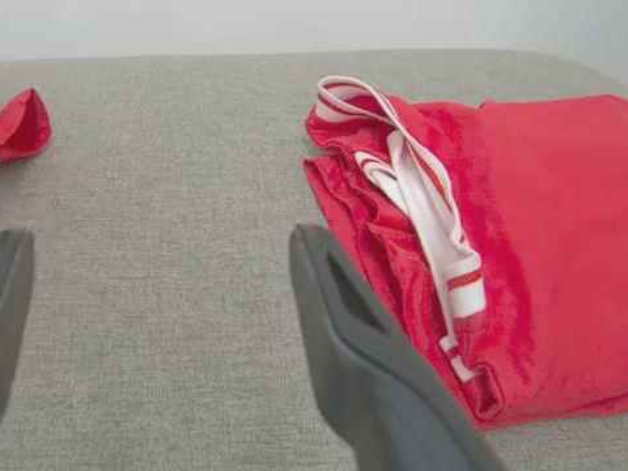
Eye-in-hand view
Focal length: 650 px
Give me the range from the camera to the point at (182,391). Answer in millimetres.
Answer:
218
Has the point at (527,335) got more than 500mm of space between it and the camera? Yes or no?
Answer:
no
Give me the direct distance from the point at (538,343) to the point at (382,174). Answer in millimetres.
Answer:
99
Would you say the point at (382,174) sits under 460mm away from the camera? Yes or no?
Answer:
yes
